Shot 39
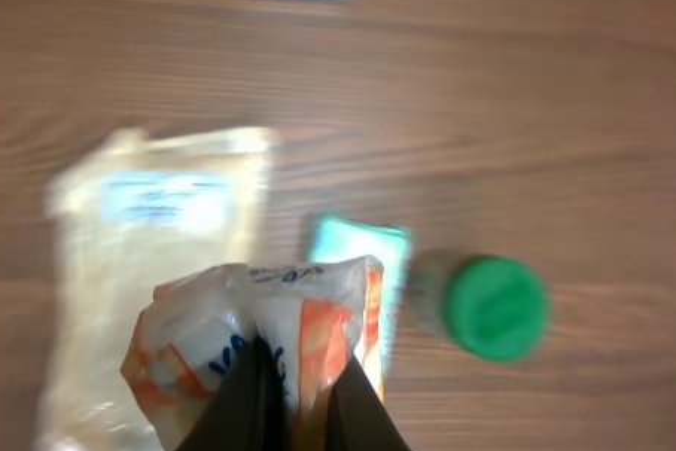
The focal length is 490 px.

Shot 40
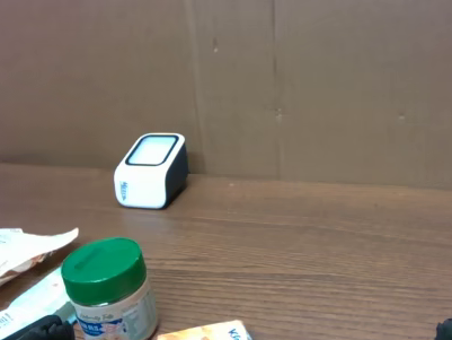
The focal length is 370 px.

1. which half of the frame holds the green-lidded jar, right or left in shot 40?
left
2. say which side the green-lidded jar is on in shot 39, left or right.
right
